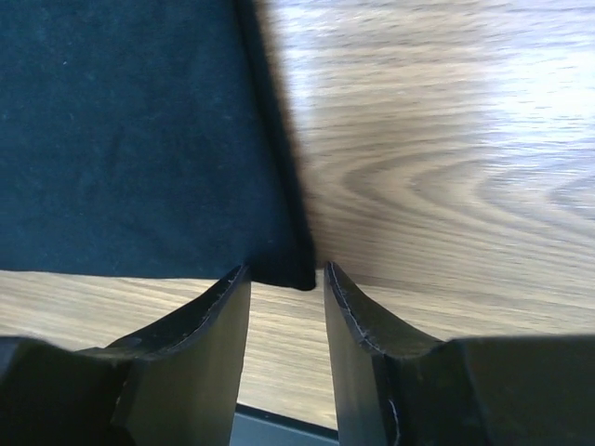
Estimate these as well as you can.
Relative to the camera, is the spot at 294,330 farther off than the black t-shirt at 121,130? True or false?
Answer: true
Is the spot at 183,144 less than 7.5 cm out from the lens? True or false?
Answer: false
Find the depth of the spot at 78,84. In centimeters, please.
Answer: That's 13.1 cm.
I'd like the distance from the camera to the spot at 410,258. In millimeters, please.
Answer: Close to 139 mm.
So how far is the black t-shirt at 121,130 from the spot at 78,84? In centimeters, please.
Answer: About 2.1 cm, straight-line.
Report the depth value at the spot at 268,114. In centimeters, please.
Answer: Approximately 12.1 cm.
